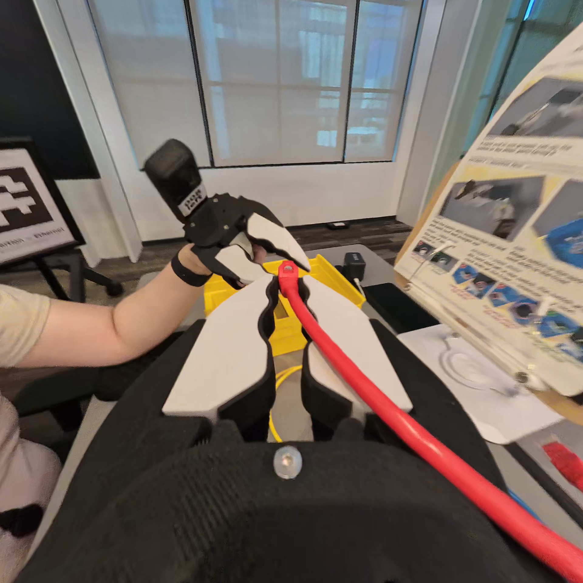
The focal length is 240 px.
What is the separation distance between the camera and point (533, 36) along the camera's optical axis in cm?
293.4

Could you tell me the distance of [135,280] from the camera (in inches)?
83.72

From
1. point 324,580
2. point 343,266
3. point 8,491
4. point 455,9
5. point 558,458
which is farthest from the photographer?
point 455,9

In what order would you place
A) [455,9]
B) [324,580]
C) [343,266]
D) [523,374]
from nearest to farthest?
[324,580] → [523,374] → [343,266] → [455,9]

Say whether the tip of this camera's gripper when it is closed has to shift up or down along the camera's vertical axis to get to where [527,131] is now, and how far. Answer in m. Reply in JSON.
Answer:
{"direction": "up", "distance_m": 0.199}

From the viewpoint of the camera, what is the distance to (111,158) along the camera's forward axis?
7.421 feet

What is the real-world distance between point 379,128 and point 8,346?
3.59m

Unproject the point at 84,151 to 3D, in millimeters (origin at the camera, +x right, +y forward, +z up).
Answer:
(-935, 1104, 631)

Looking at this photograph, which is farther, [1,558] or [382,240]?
[382,240]

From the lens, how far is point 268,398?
0.241 ft

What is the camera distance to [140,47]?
2.03 meters

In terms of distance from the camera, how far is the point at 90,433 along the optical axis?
0.36 meters

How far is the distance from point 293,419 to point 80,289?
1.55 meters

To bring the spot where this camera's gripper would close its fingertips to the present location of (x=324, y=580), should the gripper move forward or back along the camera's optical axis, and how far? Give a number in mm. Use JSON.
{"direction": "back", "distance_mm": 108}

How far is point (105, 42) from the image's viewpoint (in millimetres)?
1966

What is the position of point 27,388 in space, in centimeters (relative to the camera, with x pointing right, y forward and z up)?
(-58.8, 54.5, -21.5)

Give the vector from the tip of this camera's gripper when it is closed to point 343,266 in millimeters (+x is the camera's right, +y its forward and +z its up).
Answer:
(157, 585, 69)

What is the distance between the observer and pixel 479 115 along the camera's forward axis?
324.0 centimetres

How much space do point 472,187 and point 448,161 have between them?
345.9cm

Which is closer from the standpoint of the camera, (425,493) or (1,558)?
(425,493)

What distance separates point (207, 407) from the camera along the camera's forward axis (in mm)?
65

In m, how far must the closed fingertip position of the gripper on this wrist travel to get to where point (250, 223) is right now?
0.16

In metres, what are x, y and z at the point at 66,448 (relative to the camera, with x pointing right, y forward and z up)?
(-0.427, 0.464, -0.298)

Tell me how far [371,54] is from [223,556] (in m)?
3.64

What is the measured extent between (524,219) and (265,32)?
9.862ft

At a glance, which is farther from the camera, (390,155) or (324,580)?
(390,155)

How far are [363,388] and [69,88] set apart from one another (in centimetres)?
278.1
